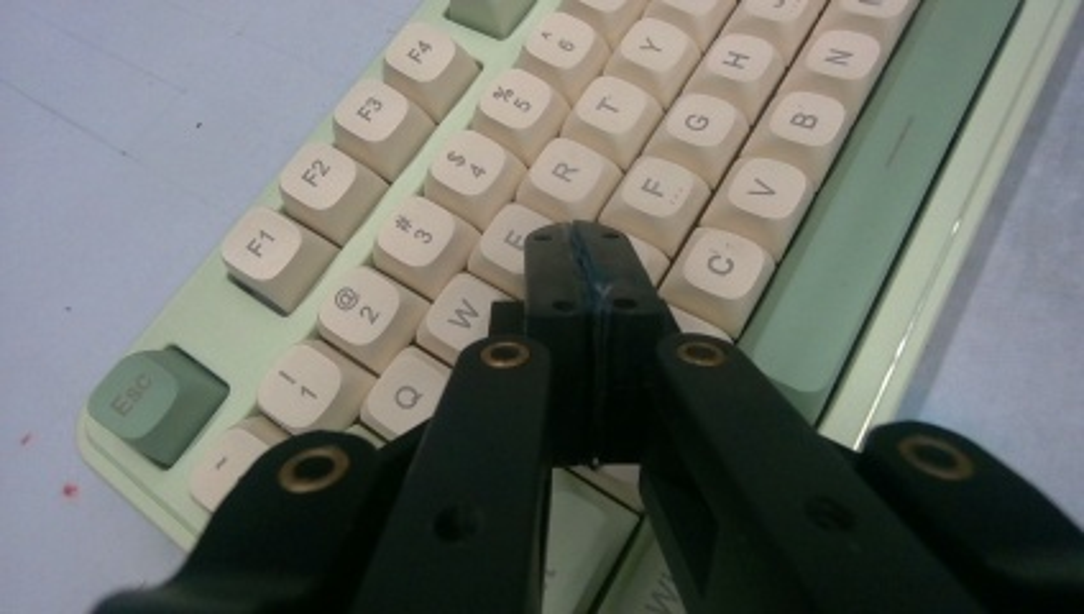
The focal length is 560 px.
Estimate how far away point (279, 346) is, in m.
0.117
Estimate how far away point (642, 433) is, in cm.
8.6
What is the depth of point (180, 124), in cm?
19.2
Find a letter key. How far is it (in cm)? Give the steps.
Location: (665, 167)
Edge pixels: (623, 182), (691, 222)
Size in pixels = sqrt((691 - 623)^2 + (222 - 182)^2) = 79 px
True size: about 1.6 cm
Depth = focal length * true size / size in pixels = 560 * 1.6 / 79 = 11.3 cm
